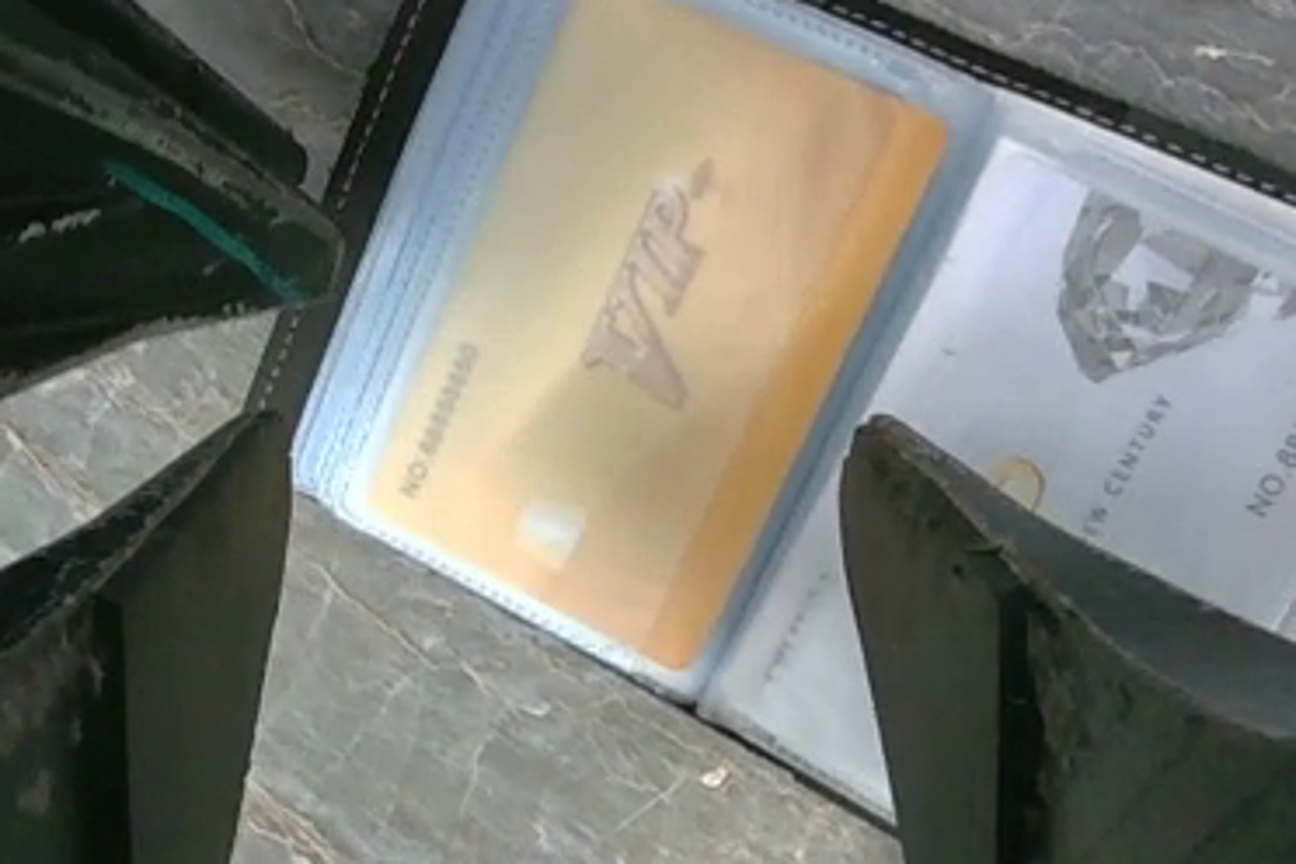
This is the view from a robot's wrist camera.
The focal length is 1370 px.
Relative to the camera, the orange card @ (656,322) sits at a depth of 7.5 inches.
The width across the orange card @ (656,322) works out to 2.2 inches.
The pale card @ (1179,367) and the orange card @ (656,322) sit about 2.7 inches from each other.
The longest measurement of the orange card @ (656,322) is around 3.4 inches.
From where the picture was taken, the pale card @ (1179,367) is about 6.8 inches away.
